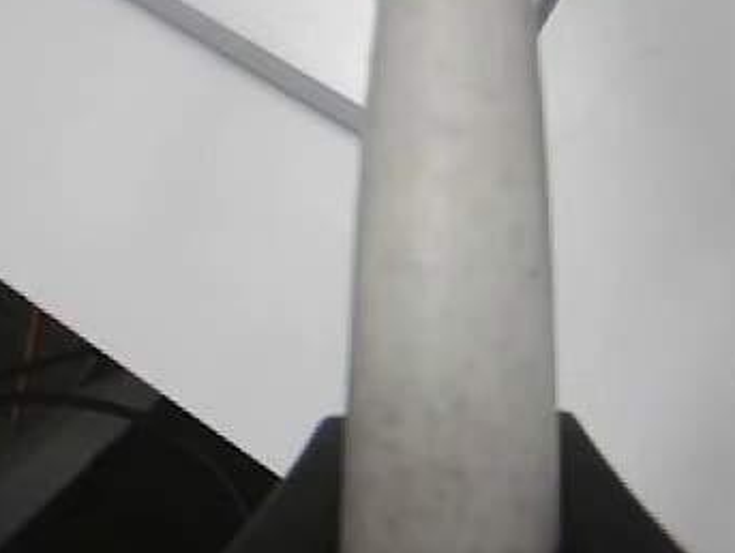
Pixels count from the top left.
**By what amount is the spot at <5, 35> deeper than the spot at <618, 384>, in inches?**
2.1

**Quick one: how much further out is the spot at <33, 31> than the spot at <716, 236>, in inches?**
2.3

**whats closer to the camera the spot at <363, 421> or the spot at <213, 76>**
spot at <363, 421>

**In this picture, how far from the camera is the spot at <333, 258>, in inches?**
13.7

